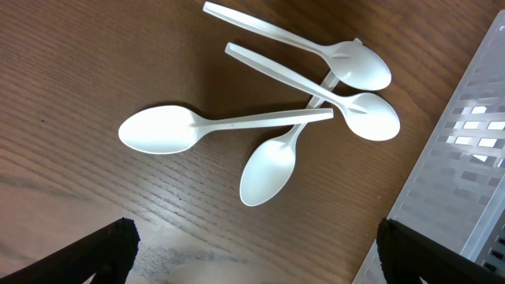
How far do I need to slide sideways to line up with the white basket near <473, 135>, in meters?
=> 0.166m to the right
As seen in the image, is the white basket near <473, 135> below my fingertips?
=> nope
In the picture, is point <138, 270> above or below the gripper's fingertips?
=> below
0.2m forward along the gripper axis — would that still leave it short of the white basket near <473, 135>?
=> nope
